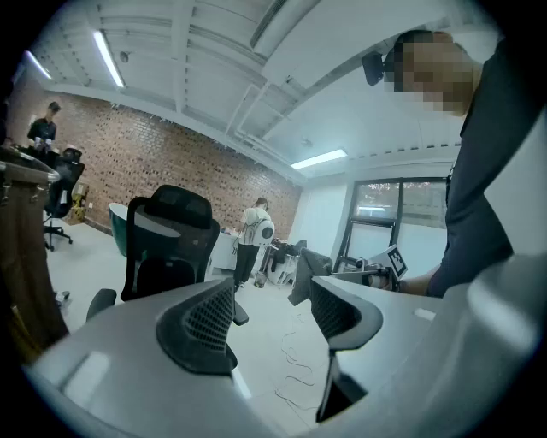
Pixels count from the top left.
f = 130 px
How much extra distance from the camera does the point at (226,149) have compared with the chair at (166,245), in feet? No need to be exact. Tell me briefly. Around 6 ft deeper.
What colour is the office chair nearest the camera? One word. Black
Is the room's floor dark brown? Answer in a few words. No, it's white.
Find the depth of the point at (187,159). Report lengths in feet. No need to be exact. Tell me briefly. Its depth is about 7 ft.
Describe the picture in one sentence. A fisheye view from a gripper shows an office-like room with a brick wall, office chairs and three people, one of them close by on the right with a pixelated face.
